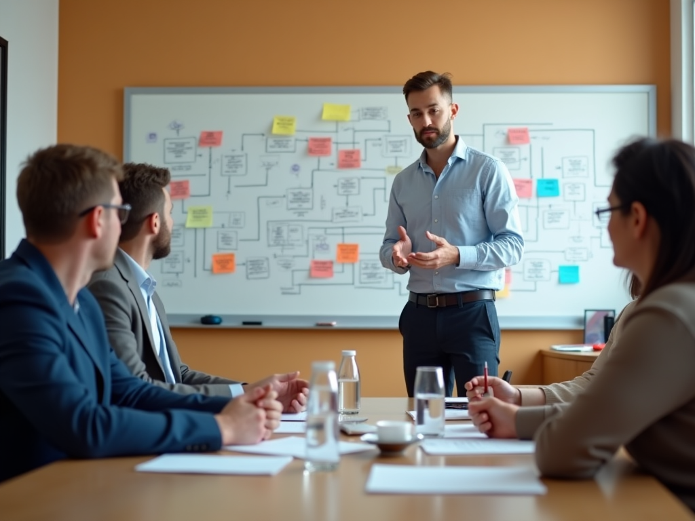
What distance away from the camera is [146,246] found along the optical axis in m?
2.36

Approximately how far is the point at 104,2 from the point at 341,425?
3.63m

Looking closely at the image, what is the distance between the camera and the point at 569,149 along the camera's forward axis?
171 inches

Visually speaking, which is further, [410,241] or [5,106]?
[5,106]

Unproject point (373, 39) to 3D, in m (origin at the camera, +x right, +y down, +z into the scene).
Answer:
(0.15, -1.27, 4.43)

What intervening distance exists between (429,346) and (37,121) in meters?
2.65

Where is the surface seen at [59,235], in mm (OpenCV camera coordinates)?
(-592, -51, 1586)

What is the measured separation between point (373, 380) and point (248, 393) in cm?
267

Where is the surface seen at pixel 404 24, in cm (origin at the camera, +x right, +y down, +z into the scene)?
(33, -136, 444)

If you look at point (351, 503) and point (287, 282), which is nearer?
point (351, 503)

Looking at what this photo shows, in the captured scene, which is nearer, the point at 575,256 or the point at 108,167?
the point at 108,167

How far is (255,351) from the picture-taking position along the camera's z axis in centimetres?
437

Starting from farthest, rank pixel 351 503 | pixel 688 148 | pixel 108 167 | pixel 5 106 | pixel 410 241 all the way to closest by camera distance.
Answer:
pixel 5 106, pixel 410 241, pixel 108 167, pixel 688 148, pixel 351 503

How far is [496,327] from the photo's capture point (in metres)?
3.04

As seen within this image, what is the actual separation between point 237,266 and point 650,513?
11.5 feet

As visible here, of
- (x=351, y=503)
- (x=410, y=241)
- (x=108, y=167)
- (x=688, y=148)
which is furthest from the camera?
(x=410, y=241)

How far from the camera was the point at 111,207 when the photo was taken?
164 centimetres

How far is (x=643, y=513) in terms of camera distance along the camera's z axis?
1072 millimetres

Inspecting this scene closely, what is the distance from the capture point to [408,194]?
3.29 metres

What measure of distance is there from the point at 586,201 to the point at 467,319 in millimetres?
1669

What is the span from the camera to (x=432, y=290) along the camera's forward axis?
121 inches

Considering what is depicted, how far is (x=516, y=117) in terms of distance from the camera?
4359 mm

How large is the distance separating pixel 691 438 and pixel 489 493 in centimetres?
38
